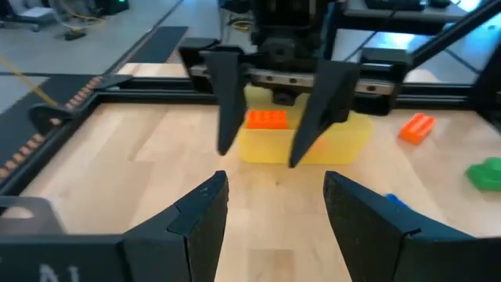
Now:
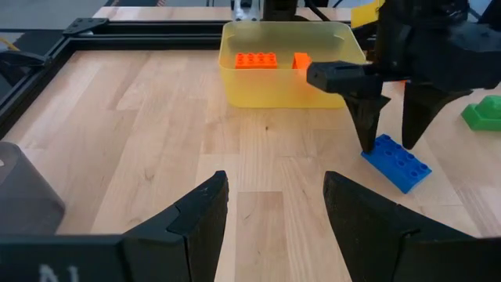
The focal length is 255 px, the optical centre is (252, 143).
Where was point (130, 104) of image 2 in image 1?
[148, 156]
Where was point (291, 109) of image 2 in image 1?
[300, 165]
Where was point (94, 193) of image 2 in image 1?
hidden
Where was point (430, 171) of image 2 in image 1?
hidden
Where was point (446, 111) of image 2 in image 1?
[450, 170]
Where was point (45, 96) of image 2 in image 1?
[69, 146]
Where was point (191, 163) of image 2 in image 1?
hidden
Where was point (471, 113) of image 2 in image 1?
[475, 173]
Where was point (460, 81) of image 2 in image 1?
moved
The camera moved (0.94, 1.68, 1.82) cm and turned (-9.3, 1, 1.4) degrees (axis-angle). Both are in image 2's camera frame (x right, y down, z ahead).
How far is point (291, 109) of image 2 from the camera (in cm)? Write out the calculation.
Match in image 1: (300, 165)
Lens distortion: small
Corrected for the turn = (300, 165) rotated by (9.3, -1, -1.4) degrees = (295, 122)
Parallax in y = 122 - 109 = 13 px
Pixels from centre = 122 - 143 = -21 px
Depth = (focal length * move down - pixels from centre * move ahead) / parallax = (255 * 1.68 - (-21) * 1.82) / 13 = (428.4 - (-38.22)) / 13 = 466.62 / 13 = 35.9 cm
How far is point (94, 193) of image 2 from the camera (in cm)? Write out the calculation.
Match in image 1: hidden, so can't triangulate
Depth: about 26.5 cm
